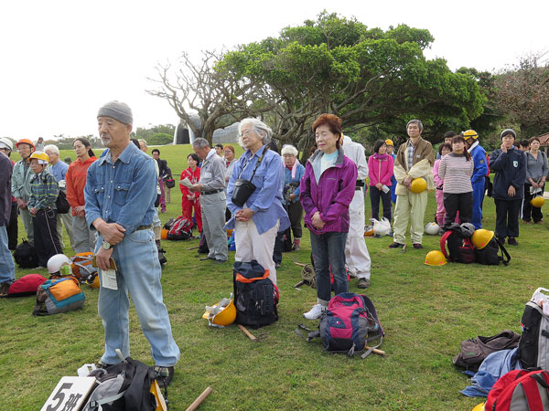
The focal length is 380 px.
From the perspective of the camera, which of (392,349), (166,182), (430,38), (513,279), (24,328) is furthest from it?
(430,38)

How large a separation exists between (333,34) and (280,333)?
65.0 feet

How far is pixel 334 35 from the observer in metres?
20.4

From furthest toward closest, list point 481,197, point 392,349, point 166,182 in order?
point 166,182 → point 481,197 → point 392,349

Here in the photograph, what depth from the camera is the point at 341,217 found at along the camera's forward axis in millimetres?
3828

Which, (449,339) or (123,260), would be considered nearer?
(123,260)

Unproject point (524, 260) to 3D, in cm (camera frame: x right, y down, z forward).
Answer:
(426, 94, 643)

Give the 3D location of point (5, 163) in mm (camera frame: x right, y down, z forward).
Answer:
(-3577, -565, 5016)

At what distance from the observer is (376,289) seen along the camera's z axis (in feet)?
17.3

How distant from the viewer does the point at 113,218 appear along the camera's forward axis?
2.77 m

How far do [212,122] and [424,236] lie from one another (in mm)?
18517

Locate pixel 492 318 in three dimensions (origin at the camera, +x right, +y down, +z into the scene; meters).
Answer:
(2.37, 1.23, 4.11)

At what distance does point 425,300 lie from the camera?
4.74 m

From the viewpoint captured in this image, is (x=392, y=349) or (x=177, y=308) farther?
(x=177, y=308)

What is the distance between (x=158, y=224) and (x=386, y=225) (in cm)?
537

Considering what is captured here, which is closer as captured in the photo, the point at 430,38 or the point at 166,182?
the point at 166,182

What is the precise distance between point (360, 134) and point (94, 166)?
37.4m

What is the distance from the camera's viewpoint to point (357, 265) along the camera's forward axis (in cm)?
539

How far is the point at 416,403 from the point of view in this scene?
8.99ft

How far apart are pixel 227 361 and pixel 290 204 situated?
15.0 ft

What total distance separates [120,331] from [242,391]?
1.08 m

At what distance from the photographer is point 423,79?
61.3 feet

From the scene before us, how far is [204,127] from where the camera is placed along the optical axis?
24.3 metres
